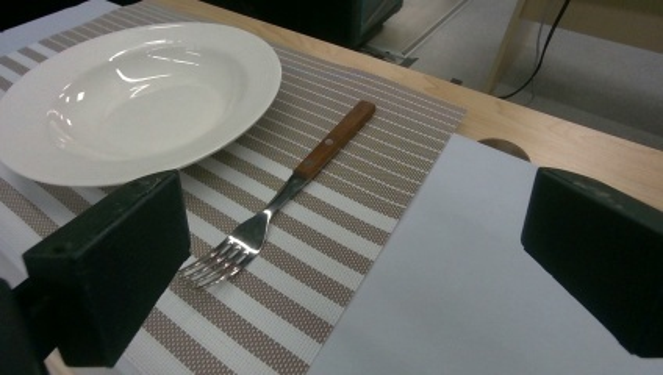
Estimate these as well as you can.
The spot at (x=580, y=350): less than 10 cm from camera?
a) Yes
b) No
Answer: b) No
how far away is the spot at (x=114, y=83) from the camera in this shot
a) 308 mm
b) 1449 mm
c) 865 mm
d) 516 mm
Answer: a) 308 mm
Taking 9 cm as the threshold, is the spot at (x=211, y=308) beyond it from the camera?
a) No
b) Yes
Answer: b) Yes
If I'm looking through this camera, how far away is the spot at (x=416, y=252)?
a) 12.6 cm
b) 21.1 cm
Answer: b) 21.1 cm
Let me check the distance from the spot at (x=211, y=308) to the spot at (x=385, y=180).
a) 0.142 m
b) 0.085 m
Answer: a) 0.142 m
